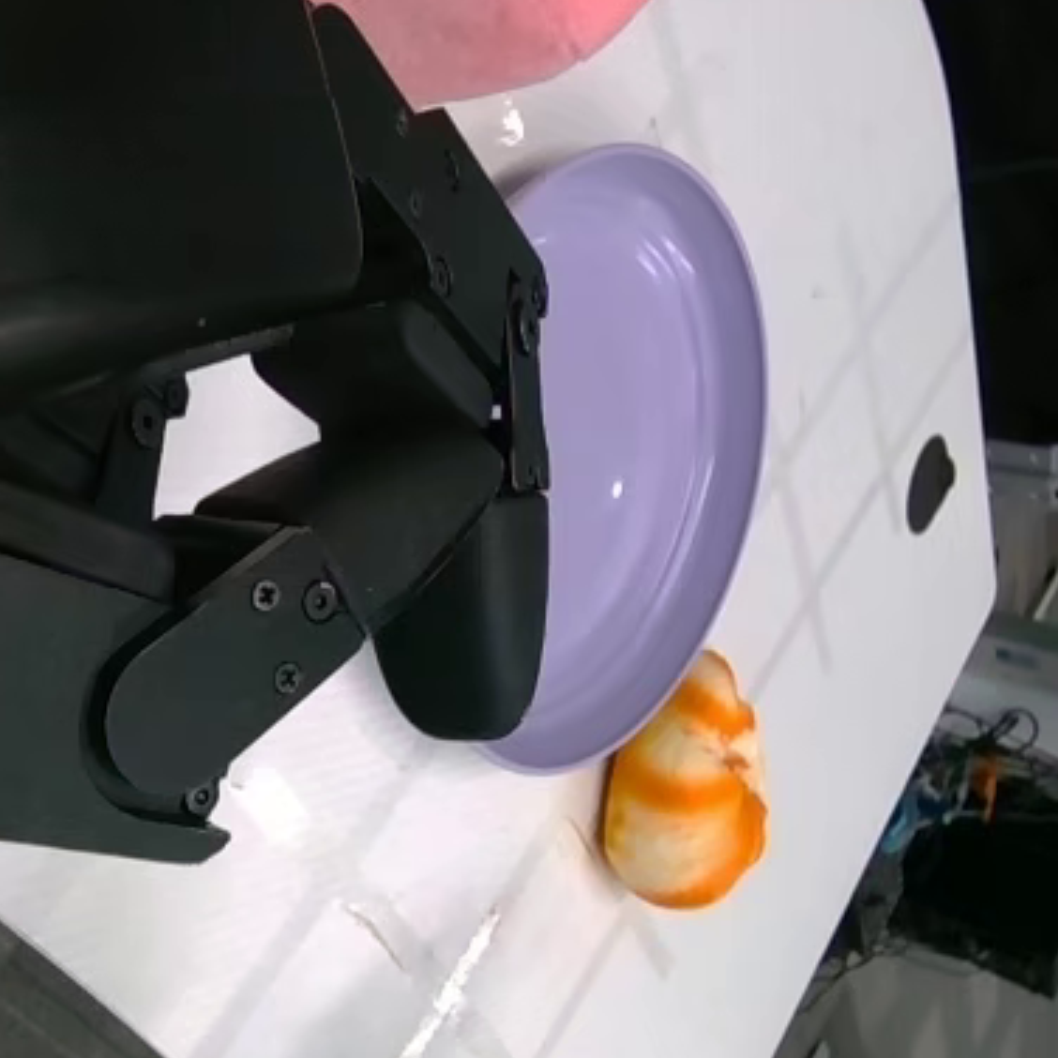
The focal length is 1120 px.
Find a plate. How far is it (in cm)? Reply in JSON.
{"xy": [665, 451], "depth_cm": 42.4}
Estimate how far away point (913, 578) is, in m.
0.676
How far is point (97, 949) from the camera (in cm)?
28.7
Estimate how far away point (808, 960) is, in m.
0.694
